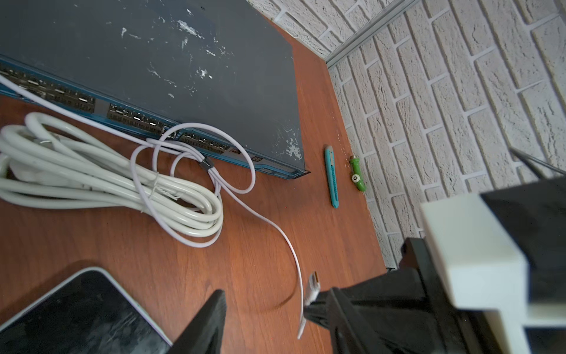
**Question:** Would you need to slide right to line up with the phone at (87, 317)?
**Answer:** No.

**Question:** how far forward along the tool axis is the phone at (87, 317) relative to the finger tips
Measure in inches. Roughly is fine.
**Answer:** 1 in.

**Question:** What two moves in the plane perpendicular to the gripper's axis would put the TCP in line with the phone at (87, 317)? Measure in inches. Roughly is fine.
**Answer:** Left: 6 in and down: 3 in.

